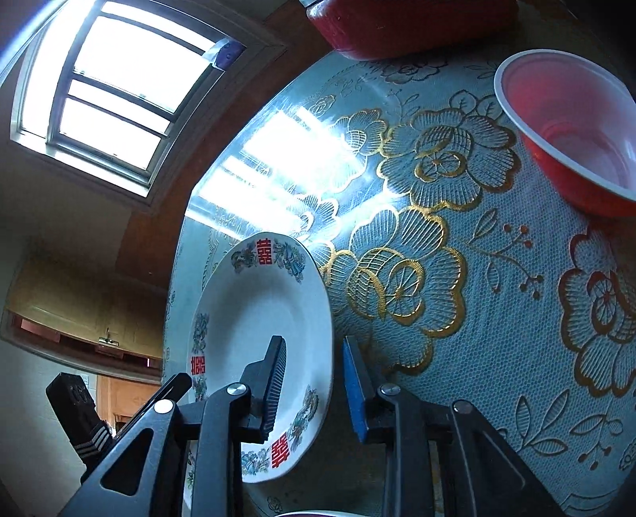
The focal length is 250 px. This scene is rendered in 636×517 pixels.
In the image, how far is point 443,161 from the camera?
0.467 feet

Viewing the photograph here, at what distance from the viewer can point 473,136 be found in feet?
0.419

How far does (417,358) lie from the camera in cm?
12.2

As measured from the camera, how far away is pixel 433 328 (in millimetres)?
121

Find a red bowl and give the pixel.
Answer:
[576, 131]

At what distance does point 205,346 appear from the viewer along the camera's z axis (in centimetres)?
23.5

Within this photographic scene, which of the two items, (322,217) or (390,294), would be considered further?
(322,217)

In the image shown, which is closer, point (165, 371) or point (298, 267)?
point (298, 267)

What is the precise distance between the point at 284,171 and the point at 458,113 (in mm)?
216

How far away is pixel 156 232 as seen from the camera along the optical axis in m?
1.573

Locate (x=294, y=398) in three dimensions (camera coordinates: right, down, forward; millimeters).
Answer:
(-13, 82, 152)

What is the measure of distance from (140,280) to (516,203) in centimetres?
270.8

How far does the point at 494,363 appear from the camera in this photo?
0.303 ft

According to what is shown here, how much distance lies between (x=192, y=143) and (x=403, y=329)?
1.391m

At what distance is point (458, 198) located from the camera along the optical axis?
0.425 ft

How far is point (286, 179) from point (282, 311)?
16.9cm

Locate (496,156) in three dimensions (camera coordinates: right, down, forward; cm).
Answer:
(12.2, -8.1, 11.3)

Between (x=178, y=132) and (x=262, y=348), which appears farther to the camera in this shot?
(x=178, y=132)
